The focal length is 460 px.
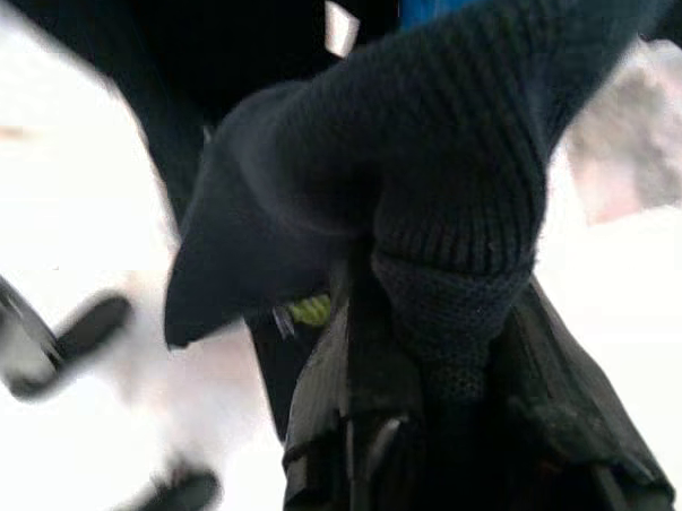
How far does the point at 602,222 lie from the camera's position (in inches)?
32.93

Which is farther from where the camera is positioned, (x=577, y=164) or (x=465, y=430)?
(x=577, y=164)

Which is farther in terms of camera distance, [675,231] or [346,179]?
[675,231]

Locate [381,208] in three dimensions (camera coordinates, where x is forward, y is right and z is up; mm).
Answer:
(60, 5, 6)

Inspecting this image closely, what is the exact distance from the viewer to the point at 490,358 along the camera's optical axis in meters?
0.060

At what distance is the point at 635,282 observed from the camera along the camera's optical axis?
0.822m

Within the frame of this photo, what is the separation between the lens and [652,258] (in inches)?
32.98

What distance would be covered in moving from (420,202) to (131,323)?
786 millimetres

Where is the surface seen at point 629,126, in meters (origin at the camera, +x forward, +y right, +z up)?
(0.890, 0.574, 0.258)

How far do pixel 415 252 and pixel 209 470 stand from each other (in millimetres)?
752

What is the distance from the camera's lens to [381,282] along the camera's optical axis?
62 millimetres

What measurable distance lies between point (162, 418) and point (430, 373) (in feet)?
2.478

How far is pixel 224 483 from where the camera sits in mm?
699

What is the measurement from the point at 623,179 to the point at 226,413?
83.2 centimetres

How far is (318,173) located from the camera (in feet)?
0.206

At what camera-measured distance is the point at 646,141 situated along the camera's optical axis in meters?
0.888

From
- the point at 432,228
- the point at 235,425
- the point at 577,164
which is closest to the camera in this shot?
the point at 432,228

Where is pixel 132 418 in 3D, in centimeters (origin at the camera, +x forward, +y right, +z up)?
(71.6, -32.1, -25.3)

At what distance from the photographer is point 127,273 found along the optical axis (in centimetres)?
77.4

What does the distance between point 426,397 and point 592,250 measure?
88.3 cm

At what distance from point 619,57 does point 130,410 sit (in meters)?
0.797

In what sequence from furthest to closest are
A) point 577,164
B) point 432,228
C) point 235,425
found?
point 577,164 → point 235,425 → point 432,228
